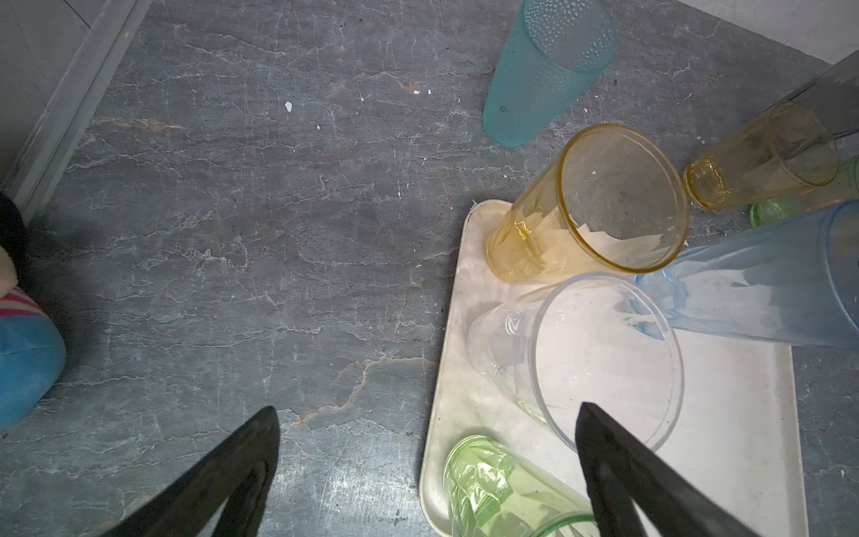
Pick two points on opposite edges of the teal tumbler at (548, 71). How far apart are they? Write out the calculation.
Actual size ≈ 7.3 cm
Edges: (502, 51), (586, 88)
Size in pixels = √((586 − 502)² + (88 − 51)²) = 92 px
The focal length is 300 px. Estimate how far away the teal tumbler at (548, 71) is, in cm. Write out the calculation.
Distance from the camera = focal length × actual size ÷ size in pixels = 300 × 7.3 ÷ 92 = 23.8 cm
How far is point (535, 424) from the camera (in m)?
0.271
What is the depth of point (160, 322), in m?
0.237
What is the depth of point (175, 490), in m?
0.063
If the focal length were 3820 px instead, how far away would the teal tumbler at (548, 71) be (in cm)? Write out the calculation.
Distance from the camera = focal length × actual size ÷ size in pixels = 3820 × 7.3 ÷ 92 = 303.1 cm
